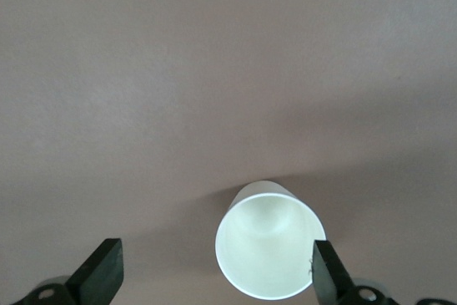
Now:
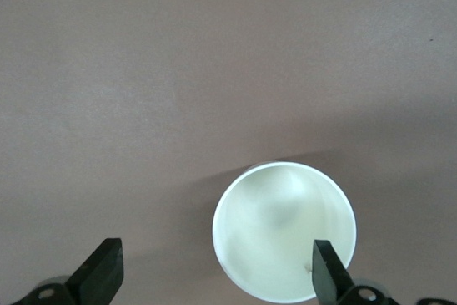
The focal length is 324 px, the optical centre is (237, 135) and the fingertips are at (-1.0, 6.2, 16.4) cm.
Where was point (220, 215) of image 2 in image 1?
[222, 230]
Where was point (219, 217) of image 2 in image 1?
[221, 231]
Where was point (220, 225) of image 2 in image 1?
[222, 238]
